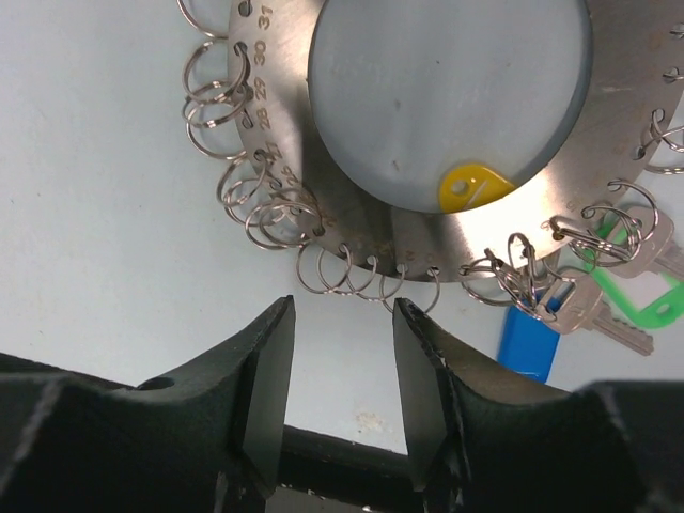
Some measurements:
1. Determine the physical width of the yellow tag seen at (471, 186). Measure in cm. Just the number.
1.5
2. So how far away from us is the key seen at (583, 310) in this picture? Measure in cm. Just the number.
16.5
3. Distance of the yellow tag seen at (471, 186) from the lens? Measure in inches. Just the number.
5.9
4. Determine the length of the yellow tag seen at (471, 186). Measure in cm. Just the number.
2.2
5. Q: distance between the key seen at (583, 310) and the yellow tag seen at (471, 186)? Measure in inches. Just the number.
2.7
